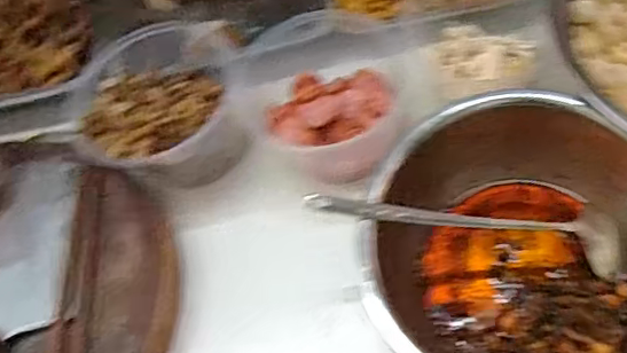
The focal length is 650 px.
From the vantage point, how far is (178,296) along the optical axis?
0.663 metres

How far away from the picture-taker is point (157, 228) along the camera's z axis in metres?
0.670

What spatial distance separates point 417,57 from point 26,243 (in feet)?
1.397

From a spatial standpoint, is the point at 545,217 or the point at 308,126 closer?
the point at 545,217

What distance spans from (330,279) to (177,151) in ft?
0.677

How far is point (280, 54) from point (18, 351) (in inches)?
14.25

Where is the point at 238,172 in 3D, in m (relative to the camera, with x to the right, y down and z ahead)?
(-0.074, -0.006, 0.711)

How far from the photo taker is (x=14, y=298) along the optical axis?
0.671m

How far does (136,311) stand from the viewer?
63.1cm

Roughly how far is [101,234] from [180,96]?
0.507 feet

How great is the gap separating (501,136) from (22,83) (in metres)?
0.542

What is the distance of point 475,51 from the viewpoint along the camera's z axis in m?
0.677

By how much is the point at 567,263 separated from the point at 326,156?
0.256m

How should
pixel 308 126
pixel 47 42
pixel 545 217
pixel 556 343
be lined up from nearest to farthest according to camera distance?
pixel 556 343
pixel 545 217
pixel 308 126
pixel 47 42

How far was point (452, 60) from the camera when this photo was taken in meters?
0.675

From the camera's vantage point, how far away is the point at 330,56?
73.6 cm

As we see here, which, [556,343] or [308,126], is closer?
[556,343]

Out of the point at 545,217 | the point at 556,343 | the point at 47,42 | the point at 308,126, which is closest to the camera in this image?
the point at 556,343

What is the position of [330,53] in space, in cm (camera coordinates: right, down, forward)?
(2.1, -14.0, 73.6)

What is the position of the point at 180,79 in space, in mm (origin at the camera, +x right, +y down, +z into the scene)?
(-136, -104, 722)

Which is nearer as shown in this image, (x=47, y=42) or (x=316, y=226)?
(x=316, y=226)

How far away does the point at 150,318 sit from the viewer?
0.635 meters

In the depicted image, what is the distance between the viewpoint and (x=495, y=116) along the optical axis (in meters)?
0.636
